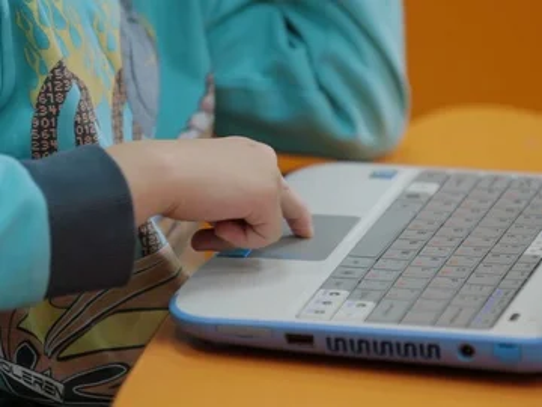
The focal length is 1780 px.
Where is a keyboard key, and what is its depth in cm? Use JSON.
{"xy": [383, 232], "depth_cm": 95.4}
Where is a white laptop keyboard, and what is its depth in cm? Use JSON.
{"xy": [449, 250], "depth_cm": 92.1}
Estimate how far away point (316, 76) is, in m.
1.22
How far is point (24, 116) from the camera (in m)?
0.96
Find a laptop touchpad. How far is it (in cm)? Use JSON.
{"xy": [309, 246], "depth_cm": 94.2}
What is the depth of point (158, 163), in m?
0.89
